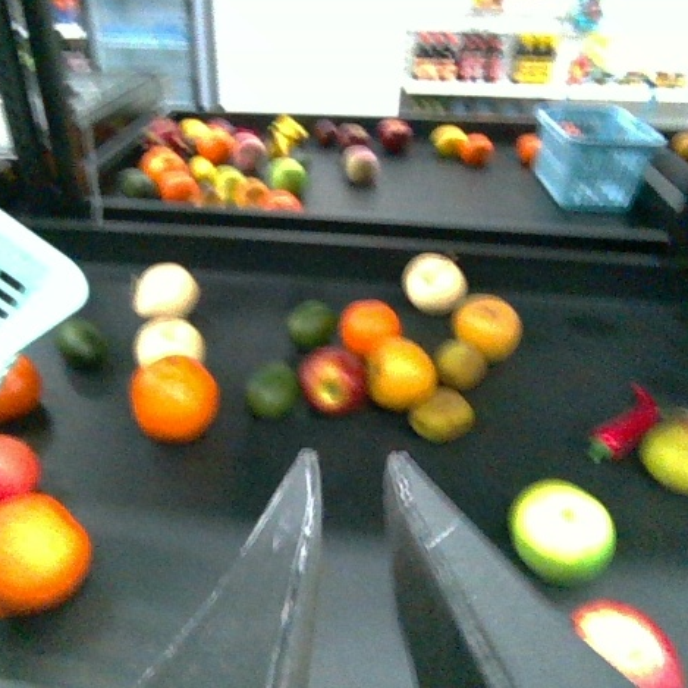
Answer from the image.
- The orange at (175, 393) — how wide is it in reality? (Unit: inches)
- approx. 3.9 inches
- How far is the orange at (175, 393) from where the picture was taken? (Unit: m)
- approx. 0.642 metres
